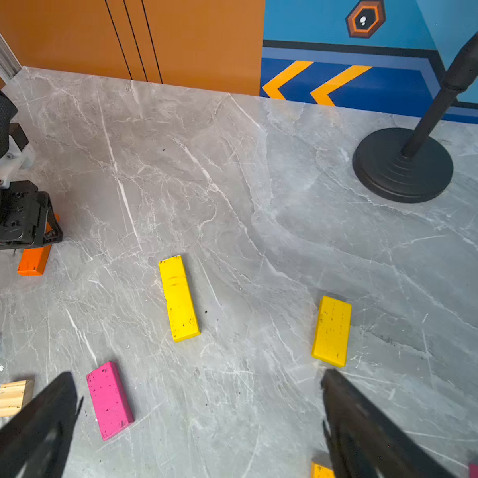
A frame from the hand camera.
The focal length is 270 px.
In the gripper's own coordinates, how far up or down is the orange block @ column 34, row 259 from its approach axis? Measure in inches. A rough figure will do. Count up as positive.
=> -4
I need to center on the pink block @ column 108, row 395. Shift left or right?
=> left
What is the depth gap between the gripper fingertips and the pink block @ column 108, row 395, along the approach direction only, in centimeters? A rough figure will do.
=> 11
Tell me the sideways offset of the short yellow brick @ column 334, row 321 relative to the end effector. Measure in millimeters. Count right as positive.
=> +137
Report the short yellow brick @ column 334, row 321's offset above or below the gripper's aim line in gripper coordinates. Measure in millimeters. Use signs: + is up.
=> -111
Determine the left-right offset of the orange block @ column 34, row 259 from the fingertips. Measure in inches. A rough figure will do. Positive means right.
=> -9
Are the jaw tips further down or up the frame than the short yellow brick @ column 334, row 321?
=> down
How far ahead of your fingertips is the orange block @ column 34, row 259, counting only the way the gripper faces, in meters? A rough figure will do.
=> 0.24
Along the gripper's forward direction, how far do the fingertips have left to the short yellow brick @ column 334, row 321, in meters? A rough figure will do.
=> 0.15
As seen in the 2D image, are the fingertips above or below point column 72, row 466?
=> above
